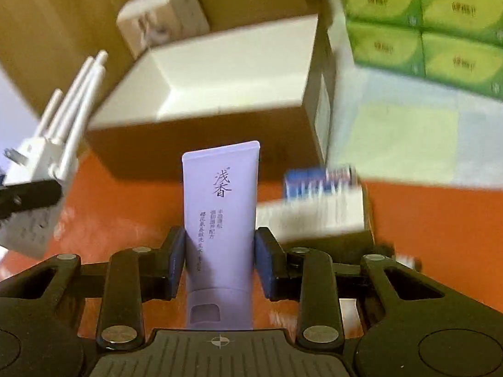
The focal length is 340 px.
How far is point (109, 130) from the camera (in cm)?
45.4
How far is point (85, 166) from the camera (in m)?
0.629
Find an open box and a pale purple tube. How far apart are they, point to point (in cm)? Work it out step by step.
Open box: pixel (220, 92), depth ≈ 62.7 cm
Pale purple tube: pixel (220, 203), depth ≈ 13.3 cm
Difference across the image ≈ 13.1 cm
Depth difference = 62.7 - 13.3 = 49.4 cm
Total distance = √(difference across the image² + depth difference²) = √(13.1² + 49.4²) = 51.1 cm
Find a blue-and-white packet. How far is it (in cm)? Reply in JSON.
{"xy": [306, 182], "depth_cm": 36.5}
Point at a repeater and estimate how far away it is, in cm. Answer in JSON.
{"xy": [46, 157], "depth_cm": 21.7}
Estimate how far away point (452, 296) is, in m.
0.060
